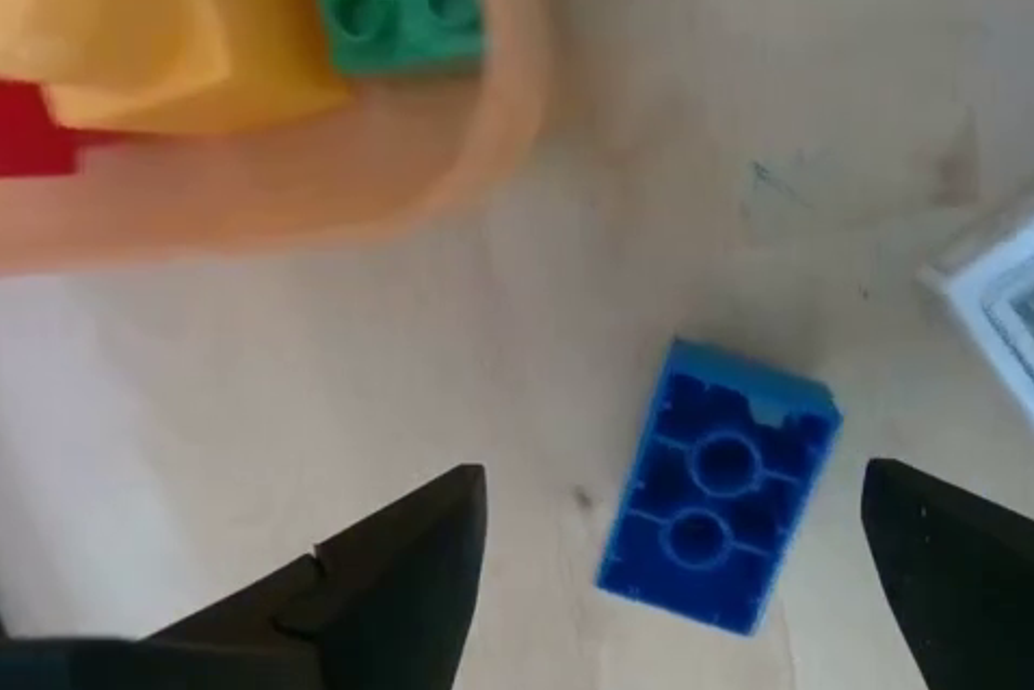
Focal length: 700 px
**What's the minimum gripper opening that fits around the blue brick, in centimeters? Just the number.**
3.2

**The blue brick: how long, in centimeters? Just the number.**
5.1

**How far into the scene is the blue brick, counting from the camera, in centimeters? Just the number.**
12.9

